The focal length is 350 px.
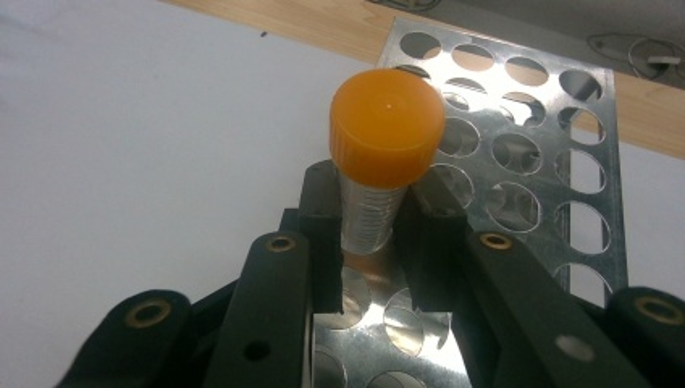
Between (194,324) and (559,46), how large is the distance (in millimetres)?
1669

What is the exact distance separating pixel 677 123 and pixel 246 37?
13.31 inches

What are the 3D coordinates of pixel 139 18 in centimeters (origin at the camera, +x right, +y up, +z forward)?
(-15.3, 13.3, 26.4)

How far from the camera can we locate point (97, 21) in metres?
0.260

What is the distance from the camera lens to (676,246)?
0.198 metres

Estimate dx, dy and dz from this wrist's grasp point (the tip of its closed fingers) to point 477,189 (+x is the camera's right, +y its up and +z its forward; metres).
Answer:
(0.038, 0.008, 0.009)

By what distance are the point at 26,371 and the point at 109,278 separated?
46mm

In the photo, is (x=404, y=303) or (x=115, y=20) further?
(x=115, y=20)

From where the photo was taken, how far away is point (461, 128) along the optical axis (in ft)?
0.443

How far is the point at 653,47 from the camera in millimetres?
1382

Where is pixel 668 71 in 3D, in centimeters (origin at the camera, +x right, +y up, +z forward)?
(122.6, 45.8, 131.5)

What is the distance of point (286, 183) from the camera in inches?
7.98

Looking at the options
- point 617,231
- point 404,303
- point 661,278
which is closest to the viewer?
point 404,303

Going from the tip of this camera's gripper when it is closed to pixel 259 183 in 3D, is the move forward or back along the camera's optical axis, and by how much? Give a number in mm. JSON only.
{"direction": "forward", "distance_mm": 89}

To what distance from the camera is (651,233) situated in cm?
20.2

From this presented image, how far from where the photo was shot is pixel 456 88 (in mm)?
145

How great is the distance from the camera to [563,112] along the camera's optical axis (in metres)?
0.142

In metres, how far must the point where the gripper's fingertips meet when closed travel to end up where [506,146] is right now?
0.062

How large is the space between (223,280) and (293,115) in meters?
0.111

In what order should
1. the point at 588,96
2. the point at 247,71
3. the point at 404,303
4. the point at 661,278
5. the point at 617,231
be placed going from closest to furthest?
the point at 404,303
the point at 617,231
the point at 588,96
the point at 661,278
the point at 247,71

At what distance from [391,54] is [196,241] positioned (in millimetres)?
134

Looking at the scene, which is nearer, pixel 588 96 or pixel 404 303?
pixel 404 303

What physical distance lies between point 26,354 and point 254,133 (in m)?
0.152

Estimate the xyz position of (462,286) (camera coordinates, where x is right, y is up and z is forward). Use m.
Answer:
(0.026, -0.020, 0.075)

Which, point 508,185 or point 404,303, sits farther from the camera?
point 508,185

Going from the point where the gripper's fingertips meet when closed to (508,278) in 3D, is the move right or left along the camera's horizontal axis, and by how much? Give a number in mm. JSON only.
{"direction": "right", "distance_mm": 20}

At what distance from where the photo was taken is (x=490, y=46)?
0.159 meters
